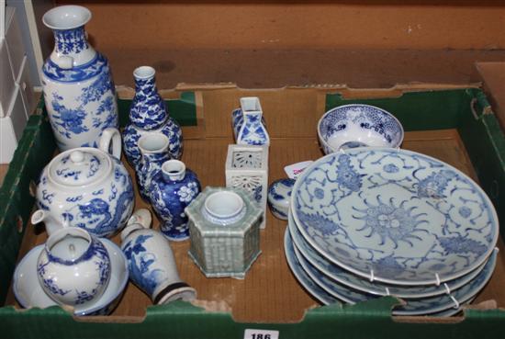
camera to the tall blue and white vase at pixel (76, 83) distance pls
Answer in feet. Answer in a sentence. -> It's 4.6 ft away.
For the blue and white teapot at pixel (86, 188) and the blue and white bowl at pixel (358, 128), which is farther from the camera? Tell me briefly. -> The blue and white bowl, by depth.
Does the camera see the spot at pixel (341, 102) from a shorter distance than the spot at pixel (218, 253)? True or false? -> false
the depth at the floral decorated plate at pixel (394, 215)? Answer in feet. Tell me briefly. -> Roughly 4.5 ft from the viewpoint.
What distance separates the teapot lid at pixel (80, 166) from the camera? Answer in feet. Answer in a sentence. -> That's 4.3 ft.
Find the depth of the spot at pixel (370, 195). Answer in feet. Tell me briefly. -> Around 4.5 ft.
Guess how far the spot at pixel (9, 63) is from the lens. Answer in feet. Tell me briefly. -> Looks like 4.8 ft.
